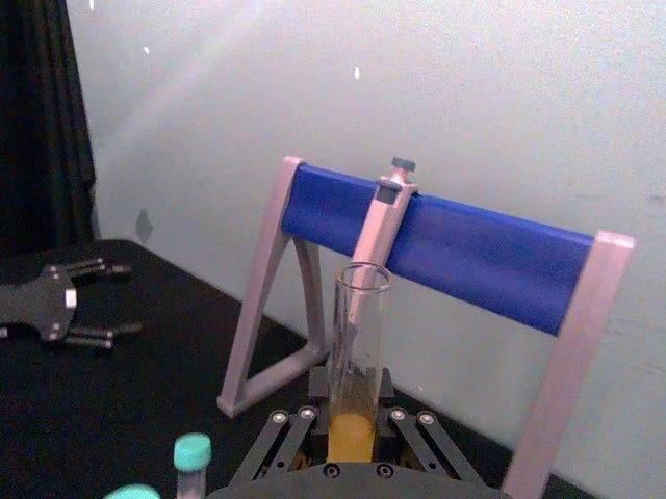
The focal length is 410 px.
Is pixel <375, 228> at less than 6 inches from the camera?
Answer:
nope
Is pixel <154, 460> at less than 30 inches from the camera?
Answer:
yep
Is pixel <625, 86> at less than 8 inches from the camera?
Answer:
nope
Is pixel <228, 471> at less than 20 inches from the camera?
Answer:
yep
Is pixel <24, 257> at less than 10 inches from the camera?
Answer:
nope
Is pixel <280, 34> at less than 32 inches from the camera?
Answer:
yep
